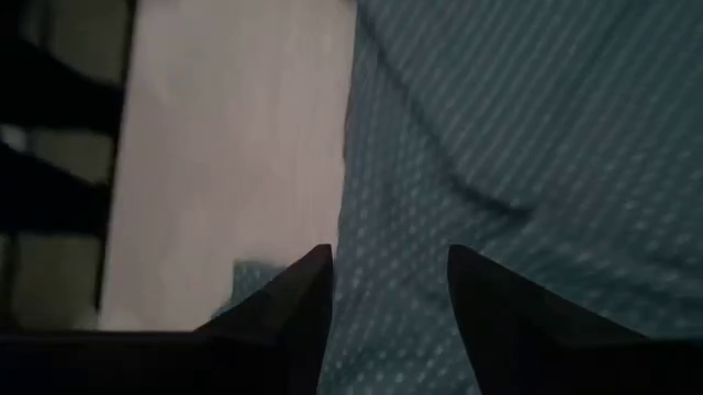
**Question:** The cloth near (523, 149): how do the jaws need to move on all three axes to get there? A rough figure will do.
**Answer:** 8 cm right / 1 cm up / 9 cm forward

